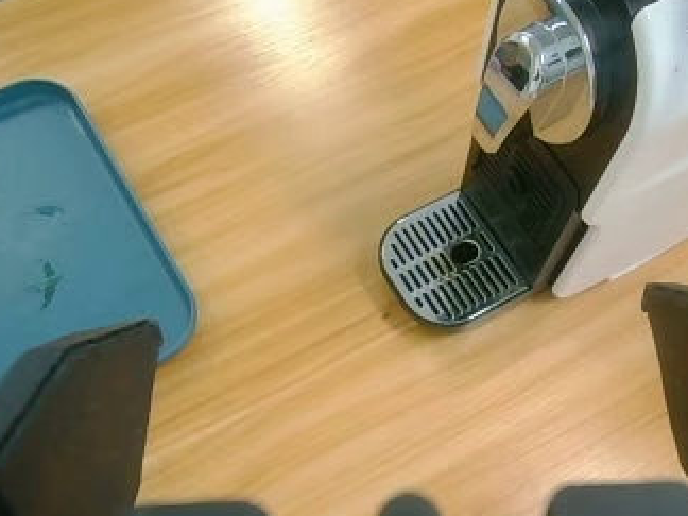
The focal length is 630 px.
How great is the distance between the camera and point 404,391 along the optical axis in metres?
0.385

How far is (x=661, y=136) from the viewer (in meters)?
0.268

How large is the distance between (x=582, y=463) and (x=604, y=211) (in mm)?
158

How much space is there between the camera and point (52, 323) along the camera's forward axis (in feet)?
1.341

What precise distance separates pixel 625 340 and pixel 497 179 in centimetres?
13.9

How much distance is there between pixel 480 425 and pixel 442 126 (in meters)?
0.226

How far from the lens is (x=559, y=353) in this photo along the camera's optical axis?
39.5 cm

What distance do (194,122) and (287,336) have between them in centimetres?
18.0

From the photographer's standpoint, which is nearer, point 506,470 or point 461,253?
point 506,470

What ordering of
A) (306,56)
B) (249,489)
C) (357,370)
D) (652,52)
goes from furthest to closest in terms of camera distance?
(306,56), (357,370), (249,489), (652,52)

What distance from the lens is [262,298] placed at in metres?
0.418

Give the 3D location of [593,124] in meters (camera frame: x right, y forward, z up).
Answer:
(0.108, 0.277, 0.057)

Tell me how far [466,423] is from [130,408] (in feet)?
0.983

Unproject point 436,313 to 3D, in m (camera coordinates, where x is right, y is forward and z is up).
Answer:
(0.057, 0.387, -0.034)

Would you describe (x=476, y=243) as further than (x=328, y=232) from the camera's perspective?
No

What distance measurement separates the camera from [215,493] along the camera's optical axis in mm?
359

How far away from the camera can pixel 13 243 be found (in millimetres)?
436

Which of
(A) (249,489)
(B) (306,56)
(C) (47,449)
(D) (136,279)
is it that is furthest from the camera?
(B) (306,56)

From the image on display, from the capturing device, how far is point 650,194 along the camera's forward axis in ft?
1.032

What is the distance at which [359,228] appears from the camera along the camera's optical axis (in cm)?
44.2

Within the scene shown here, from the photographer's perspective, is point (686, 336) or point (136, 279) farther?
point (136, 279)

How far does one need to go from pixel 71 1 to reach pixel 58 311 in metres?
0.262

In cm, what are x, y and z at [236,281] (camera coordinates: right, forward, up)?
(-7.0, 42.4, -1.6)
